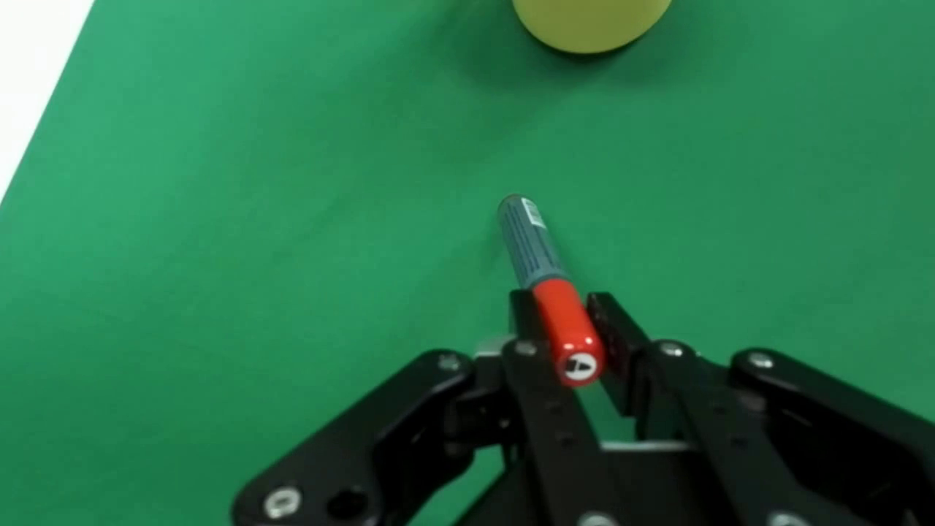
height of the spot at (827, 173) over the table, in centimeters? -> 0.0cm
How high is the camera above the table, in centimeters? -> 26.1cm
